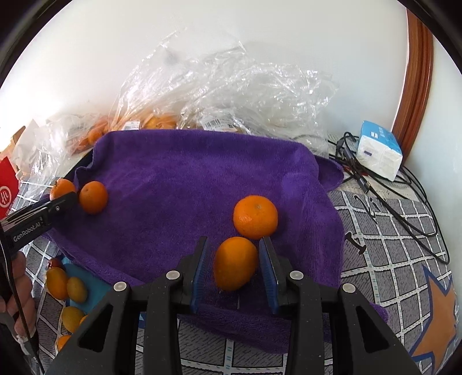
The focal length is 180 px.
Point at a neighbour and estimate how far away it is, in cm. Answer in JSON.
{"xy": [93, 196], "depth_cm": 15.7}
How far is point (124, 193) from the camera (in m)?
0.19
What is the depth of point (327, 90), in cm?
24.6
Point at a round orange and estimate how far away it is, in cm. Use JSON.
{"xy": [255, 216], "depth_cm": 14.3}
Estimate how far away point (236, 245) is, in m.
0.11
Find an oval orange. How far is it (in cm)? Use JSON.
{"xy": [235, 262], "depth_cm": 10.7}
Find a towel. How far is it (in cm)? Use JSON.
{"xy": [178, 179], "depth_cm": 21.1}
